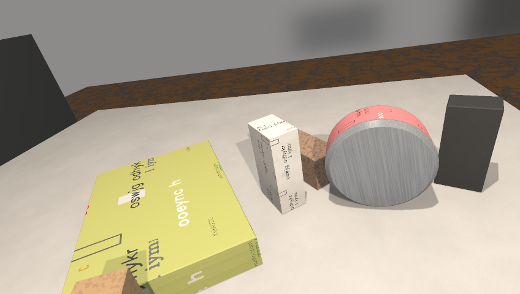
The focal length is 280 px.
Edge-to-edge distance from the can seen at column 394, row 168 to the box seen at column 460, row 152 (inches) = 0.5
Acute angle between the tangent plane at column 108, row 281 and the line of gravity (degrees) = 90
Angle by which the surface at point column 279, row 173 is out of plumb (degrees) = 0
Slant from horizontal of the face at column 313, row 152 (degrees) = 0
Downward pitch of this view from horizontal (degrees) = 29
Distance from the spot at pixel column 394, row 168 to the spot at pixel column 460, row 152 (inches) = 2.6
